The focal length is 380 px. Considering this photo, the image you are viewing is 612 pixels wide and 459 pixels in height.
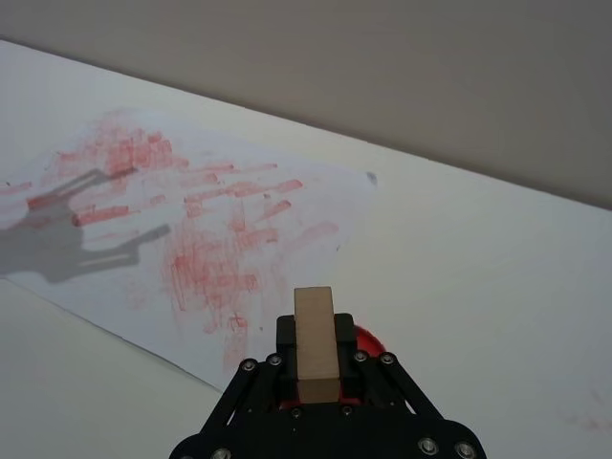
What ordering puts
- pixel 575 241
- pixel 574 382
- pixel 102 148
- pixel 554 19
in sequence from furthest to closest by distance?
1. pixel 102 148
2. pixel 575 241
3. pixel 554 19
4. pixel 574 382

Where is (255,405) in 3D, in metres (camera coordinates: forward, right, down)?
(0.122, -0.017, 0.058)

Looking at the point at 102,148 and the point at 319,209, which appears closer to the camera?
the point at 319,209

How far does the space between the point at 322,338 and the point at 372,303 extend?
9.4cm

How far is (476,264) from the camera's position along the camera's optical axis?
0.834 ft

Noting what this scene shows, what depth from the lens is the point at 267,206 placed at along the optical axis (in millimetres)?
295

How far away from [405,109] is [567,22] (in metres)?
0.12

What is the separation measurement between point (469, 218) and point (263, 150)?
18.1 cm

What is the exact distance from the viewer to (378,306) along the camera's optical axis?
0.792ft

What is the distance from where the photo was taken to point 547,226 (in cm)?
26.8

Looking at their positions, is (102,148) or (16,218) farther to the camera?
(102,148)

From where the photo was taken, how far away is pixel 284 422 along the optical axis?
10.7cm

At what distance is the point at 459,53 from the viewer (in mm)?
270

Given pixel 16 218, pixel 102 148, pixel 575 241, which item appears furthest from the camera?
pixel 102 148

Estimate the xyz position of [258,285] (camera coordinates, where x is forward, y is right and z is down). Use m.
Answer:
(0.251, -0.032, 0.037)

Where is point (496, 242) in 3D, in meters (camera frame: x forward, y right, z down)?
(0.263, 0.133, 0.009)

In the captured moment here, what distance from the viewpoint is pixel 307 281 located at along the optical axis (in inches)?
9.96

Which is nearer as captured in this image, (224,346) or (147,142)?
(224,346)

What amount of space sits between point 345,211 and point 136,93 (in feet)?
0.90

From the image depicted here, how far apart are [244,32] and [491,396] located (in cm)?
34.2

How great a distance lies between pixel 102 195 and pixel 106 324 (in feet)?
0.40

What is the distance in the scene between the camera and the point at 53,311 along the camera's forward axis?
0.24m

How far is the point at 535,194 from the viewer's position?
287mm
